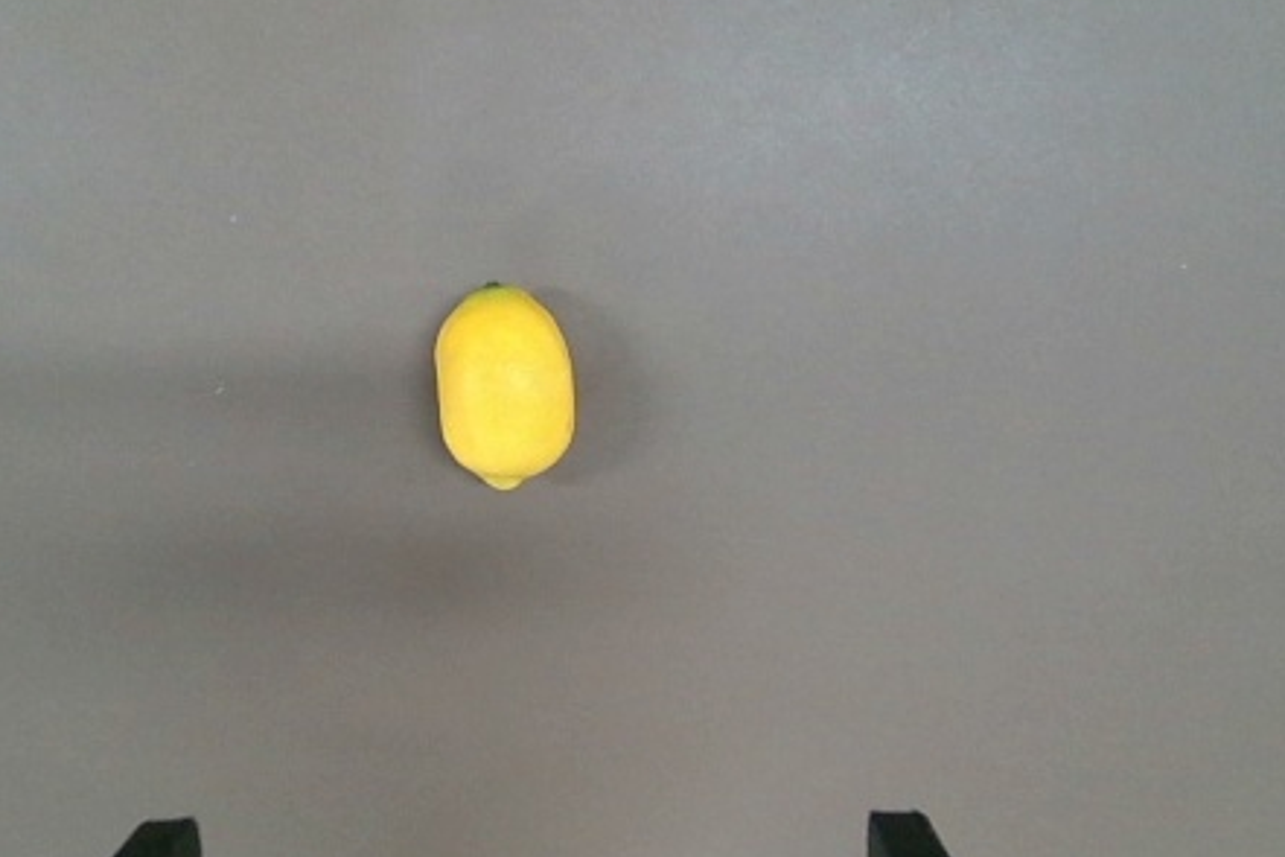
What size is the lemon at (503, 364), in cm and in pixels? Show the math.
True span ≈ 8.9 cm
Edges: (496, 283), (514, 484)
Span in the image = √((514 - 496)² + (484 - 283)²) = 202 px
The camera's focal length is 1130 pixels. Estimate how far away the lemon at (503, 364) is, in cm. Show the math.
Depth = focal length · true span / span in the image = 1130 · 8.9 / 202 = 49.8 cm
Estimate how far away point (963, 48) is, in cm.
50.7
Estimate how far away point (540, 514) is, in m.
0.555
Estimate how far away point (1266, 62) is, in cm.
50.3
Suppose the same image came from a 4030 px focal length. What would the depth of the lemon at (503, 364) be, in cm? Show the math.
Depth = focal length · true span / span in the image = 4030 · 8.9 / 202 = 177.6 cm
